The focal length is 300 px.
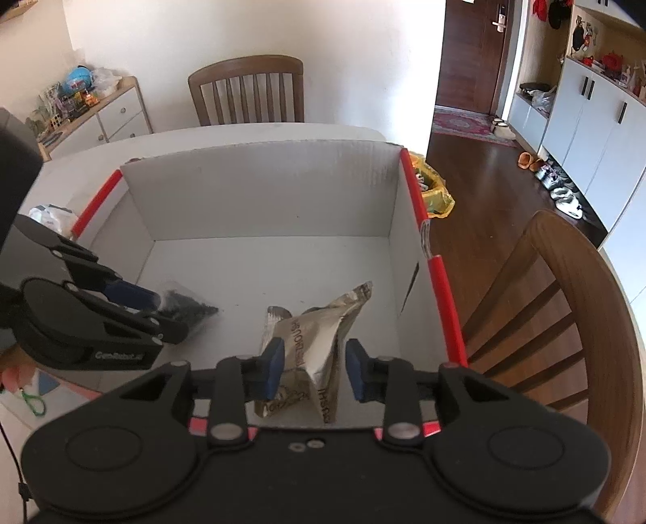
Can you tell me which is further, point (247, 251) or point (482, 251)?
point (482, 251)

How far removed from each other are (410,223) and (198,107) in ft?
3.809

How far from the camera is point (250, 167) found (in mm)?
258

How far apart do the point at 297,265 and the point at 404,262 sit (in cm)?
10.8

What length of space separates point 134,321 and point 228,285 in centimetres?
14.1

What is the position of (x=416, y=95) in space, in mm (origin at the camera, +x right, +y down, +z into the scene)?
(403, -730, 1017)

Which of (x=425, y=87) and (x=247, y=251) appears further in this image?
(x=425, y=87)

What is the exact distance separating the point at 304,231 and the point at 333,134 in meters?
0.251

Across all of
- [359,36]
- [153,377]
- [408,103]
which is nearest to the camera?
[153,377]

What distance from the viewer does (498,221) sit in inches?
56.76

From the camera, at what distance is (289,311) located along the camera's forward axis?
0.260 meters

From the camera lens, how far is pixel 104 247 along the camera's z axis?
231mm

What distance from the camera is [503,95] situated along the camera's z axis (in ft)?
6.751

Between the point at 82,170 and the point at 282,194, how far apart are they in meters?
0.568

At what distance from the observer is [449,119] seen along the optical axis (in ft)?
7.254

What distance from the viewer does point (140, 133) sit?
1103 mm

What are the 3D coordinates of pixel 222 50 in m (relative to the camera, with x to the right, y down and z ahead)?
(-0.380, -0.897, 0.904)

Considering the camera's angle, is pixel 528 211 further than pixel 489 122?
No

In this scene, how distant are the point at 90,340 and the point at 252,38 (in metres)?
1.225

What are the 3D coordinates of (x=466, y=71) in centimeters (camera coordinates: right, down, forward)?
(138.4, -188.8, 204.5)

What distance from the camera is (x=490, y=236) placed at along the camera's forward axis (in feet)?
4.484

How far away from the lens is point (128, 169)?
0.821ft

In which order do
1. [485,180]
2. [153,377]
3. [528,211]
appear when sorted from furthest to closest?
[485,180] > [528,211] > [153,377]
